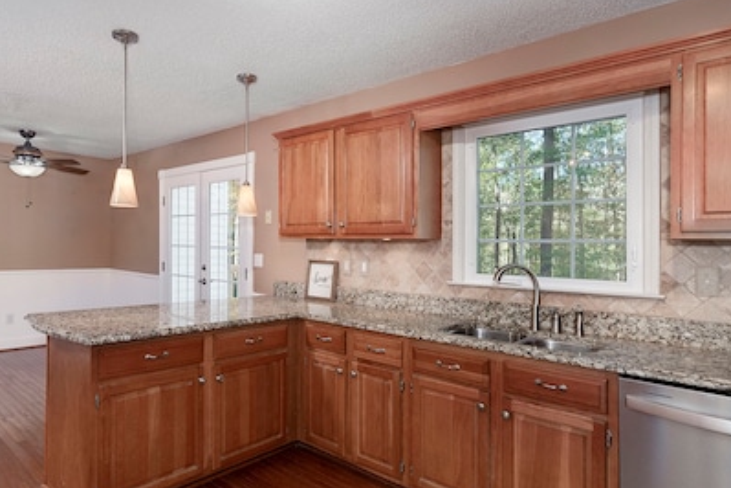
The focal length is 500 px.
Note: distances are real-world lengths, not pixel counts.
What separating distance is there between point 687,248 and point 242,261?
11.2 feet

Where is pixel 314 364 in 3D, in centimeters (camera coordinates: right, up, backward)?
(-34, -77, -311)

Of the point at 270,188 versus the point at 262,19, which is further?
the point at 270,188

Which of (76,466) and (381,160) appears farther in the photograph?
(381,160)

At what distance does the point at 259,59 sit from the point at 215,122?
5.58 feet

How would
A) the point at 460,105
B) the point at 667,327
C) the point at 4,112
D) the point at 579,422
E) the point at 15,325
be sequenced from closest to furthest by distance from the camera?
the point at 579,422 < the point at 667,327 < the point at 460,105 < the point at 4,112 < the point at 15,325

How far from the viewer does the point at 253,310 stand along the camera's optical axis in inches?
124

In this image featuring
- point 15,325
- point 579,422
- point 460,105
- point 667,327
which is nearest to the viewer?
point 579,422

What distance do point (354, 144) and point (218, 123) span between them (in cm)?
198

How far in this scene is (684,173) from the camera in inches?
92.7

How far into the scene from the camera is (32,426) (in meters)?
3.29

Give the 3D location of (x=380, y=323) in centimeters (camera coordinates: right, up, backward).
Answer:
(6, -46, -284)

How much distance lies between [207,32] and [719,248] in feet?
9.06

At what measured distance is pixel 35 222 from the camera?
232 inches

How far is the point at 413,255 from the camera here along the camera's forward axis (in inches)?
137

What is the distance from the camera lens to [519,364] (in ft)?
7.61

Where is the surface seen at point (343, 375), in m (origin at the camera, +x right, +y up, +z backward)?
(-0.15, -0.80, -2.98)

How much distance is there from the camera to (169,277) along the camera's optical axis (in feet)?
18.3

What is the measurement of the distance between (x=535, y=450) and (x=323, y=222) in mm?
1981

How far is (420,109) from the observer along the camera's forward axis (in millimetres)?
3161

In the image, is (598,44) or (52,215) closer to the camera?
(598,44)

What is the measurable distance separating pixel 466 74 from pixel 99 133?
12.9ft

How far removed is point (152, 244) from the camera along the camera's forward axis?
19.2 ft
